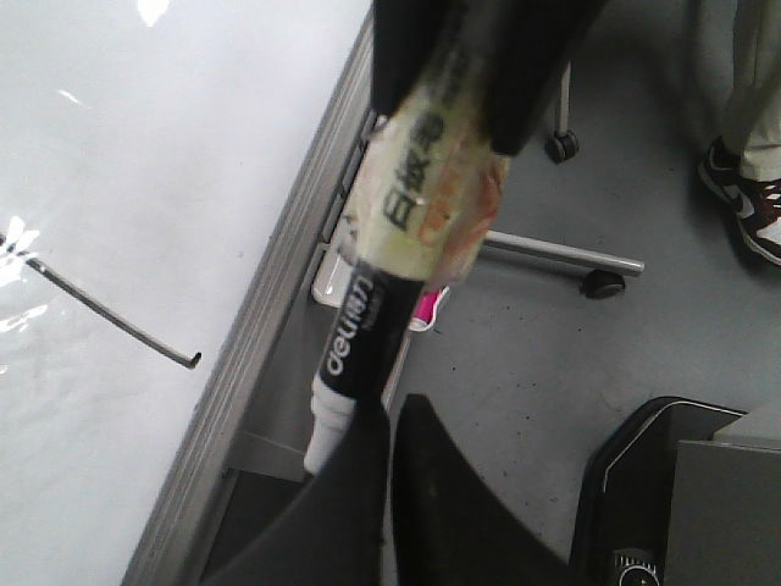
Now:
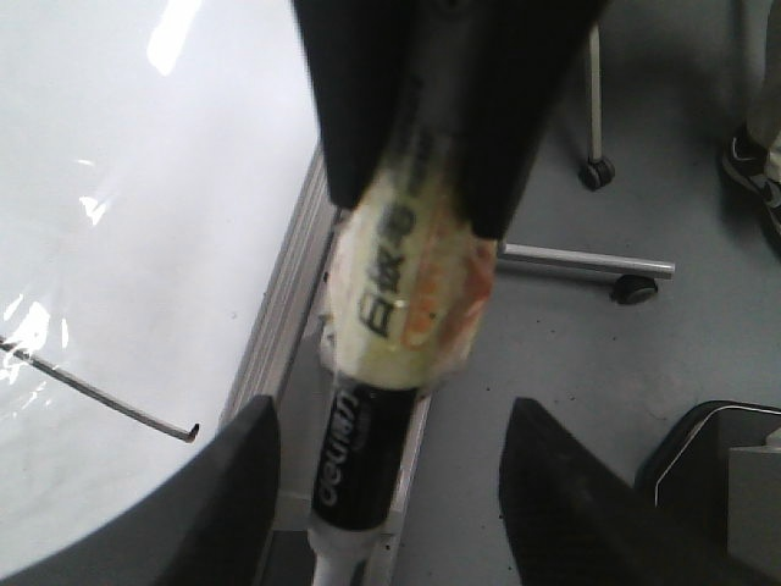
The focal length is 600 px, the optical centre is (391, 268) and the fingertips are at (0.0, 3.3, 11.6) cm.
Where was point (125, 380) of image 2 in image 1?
[133, 302]
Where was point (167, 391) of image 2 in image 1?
[173, 318]
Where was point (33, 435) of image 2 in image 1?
[43, 345]
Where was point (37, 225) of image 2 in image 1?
[59, 145]
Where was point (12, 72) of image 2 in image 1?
out of view
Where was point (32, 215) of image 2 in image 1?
[55, 135]
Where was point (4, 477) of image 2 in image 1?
[12, 383]
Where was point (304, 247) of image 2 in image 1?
[311, 195]
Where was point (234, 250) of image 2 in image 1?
[245, 192]
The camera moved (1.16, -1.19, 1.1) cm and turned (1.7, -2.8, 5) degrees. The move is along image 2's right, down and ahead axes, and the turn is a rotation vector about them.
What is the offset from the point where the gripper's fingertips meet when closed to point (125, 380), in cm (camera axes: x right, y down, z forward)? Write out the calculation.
Match in image 1: (133, 302)
Lens distortion: small
Corrected for the turn = (133, 302) rotated by (-1.7, 2.8, -5) degrees = (171, 340)
Disparity in x = 171 - 125 = 46 px
Pixels from centre = 171 - 391 = -220 px
Depth = (focal length * move right - pixels from centre * move ahead) / disparity = (600 * 1.16 - (-220) * 1.1) / 46 = (696 - (-242)) / 46 = 938 / 46 = 20.4 cm
Right of the camera = (x - centre x) * depth / focal length = (125 - 391) * 20.4 / 600 = -9.0 cm
Down from the camera = (y - centre y) * depth / focal length = (380 - 268) * 20.4 / 600 = 3.8 cm
From the fingertips = (right, down, depth) - fingertips = (-9.0, 3.8, 20.4) - (0.0, 3.3, 11.6) = (-9.0, 0.5, 8.8) cm
Between the fingers? no
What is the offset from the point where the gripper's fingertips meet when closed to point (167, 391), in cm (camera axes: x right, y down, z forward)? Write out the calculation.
Match in image 1: (173, 318)
Lens distortion: small
Corrected for the turn = (173, 318) rotated by (-1.7, 2.8, -5) degrees = (211, 352)
Disparity in x = 211 - 167 = 44 px
Pixels from centre = 211 - 391 = -180 px
Depth = (focal length * move right - pixels from centre * move ahead) / disparity = (600 * 1.16 - (-180) * 1.1) / 44 = (696 - (-198)) / 44 = 894 / 44 = 20.3 cm
Right of the camera = (x - centre x) * depth / focal length = (167 - 391) * 20.3 / 600 = -7.6 cm
Down from the camera = (y - centre y) * depth / focal length = (391 - 268) * 20.3 / 600 = 4.2 cm
From the fingertips = (right, down, depth) - fingertips = (-7.6, 4.2, 20.3) - (0.0, 3.3, 11.6) = (-7.6, 0.9, 8.7) cm
Between the fingers? no
